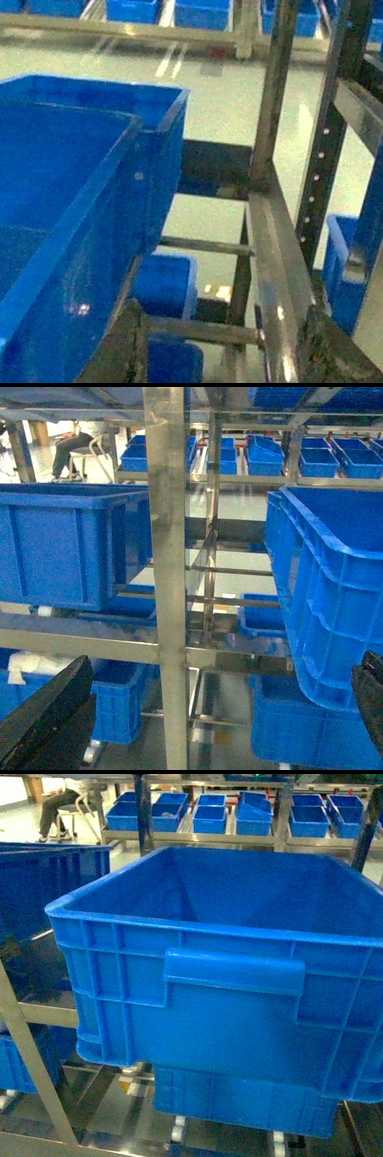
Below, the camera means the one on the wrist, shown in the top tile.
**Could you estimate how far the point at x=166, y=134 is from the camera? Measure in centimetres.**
63.5

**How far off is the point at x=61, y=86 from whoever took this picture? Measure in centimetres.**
98.9

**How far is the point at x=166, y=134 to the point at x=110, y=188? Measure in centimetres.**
22.8

